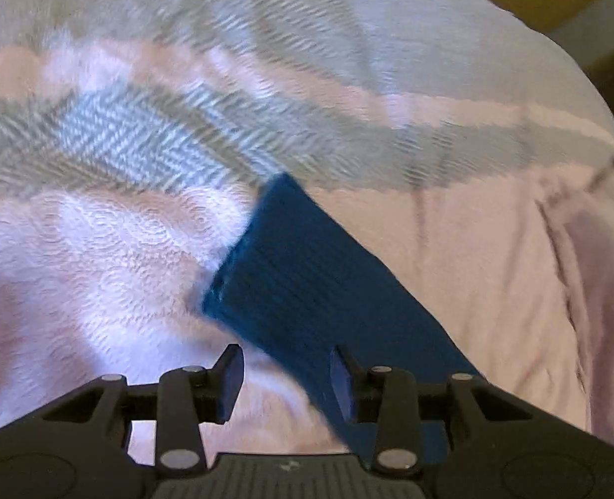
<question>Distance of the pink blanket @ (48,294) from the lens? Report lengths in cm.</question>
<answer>14.4 cm</answer>
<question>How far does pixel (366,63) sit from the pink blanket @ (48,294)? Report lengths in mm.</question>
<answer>310 mm</answer>
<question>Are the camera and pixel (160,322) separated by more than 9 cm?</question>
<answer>yep</answer>
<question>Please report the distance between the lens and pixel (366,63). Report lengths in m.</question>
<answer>0.312 m</answer>
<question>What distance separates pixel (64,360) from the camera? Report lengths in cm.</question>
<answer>14.2 cm</answer>
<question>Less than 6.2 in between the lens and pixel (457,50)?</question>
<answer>nope</answer>
